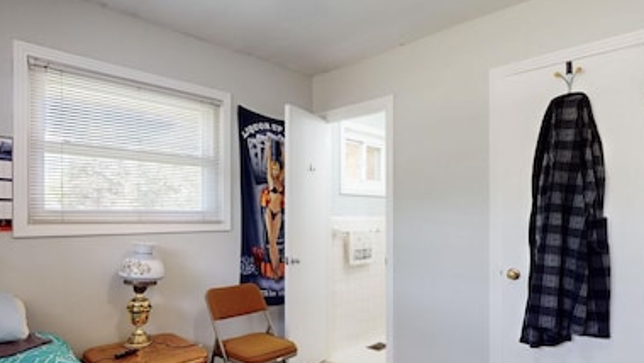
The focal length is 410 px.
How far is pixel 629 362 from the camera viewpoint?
2.24m

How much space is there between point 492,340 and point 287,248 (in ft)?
4.73

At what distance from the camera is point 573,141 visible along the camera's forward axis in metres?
2.44

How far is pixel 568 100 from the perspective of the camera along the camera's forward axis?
2496mm

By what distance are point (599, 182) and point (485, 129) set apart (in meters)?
0.66

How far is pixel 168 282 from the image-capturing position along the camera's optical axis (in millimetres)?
2537

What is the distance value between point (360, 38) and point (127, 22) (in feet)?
5.13

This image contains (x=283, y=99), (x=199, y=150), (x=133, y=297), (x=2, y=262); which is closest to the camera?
(x=2, y=262)

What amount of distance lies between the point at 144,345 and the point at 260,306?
2.99 feet

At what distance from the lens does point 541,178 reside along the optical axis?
2.51m

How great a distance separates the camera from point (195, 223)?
8.95 feet

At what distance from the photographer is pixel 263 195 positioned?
314cm

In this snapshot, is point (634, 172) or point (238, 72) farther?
point (238, 72)

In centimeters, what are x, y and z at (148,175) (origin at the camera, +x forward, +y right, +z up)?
(253, -115, 4)

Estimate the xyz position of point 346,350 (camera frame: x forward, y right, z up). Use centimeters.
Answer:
(379, 20, -160)

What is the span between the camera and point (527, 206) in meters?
2.57

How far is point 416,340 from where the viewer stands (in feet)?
9.71

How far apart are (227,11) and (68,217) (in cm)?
156

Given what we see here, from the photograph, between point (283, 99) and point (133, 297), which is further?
point (283, 99)

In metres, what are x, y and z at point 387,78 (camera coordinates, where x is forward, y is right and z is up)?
(3.26, 0.45, 0.76)

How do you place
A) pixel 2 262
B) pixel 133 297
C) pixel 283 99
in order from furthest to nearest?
pixel 283 99 > pixel 133 297 > pixel 2 262

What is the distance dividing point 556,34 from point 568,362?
1817mm
